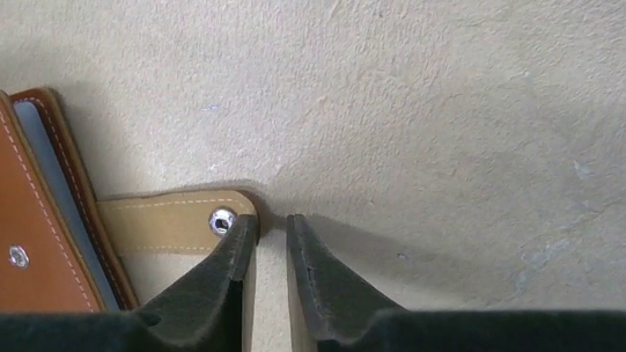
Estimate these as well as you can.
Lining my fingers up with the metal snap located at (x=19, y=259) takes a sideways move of 3.2 inches left.
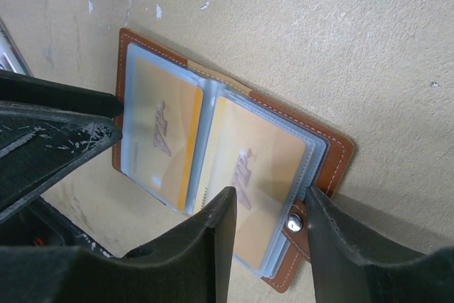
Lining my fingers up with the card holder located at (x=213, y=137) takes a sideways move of 1.2 inches left.
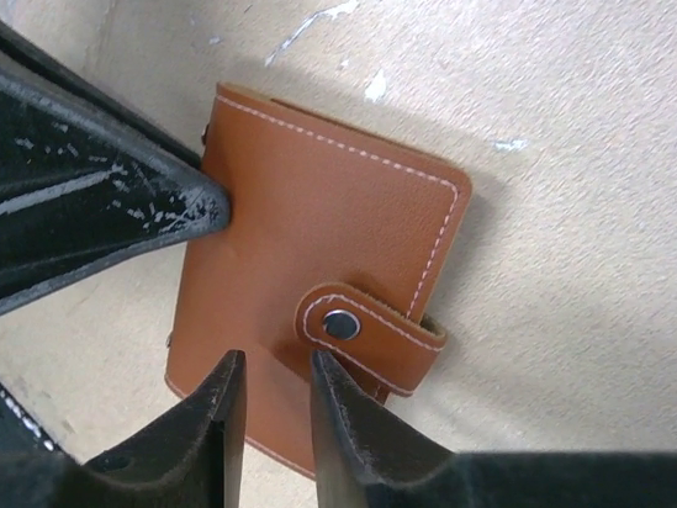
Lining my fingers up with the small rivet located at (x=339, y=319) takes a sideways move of 0.7 inches right.
